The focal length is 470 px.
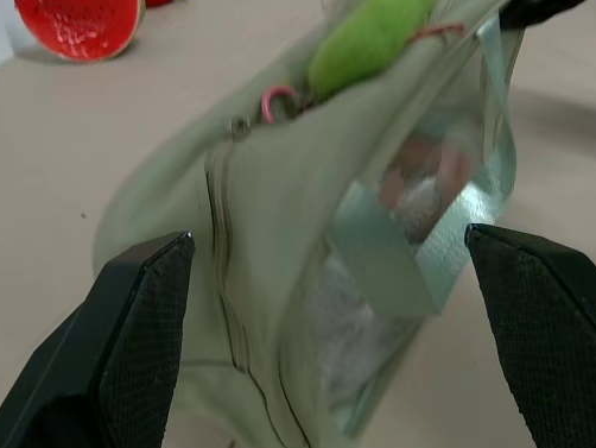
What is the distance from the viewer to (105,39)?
530 millimetres

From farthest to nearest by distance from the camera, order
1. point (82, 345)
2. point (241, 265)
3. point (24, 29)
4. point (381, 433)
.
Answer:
1. point (24, 29)
2. point (381, 433)
3. point (241, 265)
4. point (82, 345)

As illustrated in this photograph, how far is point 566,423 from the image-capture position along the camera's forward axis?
6.9cm

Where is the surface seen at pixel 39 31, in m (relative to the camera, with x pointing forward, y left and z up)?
(0.530, 0.298, 0.223)

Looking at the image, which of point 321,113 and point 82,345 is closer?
point 82,345

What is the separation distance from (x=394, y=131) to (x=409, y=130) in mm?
10

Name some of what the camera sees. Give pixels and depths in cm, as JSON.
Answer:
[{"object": "fuzzy lime plush keychain", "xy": [375, 30], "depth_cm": 16.1}]

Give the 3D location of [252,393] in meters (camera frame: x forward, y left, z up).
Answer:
(0.151, 0.015, -0.055)

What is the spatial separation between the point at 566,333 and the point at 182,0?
0.707 meters

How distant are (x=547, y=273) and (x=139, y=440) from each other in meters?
0.068

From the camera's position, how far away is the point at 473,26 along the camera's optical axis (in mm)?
192

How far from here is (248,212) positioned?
0.130 m

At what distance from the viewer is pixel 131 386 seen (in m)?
0.066

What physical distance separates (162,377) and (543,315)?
63 mm

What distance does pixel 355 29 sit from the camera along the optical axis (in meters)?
0.160

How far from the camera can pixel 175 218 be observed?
12.9cm

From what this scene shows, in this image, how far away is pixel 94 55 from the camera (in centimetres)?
53.5

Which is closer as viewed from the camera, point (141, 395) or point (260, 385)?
point (141, 395)
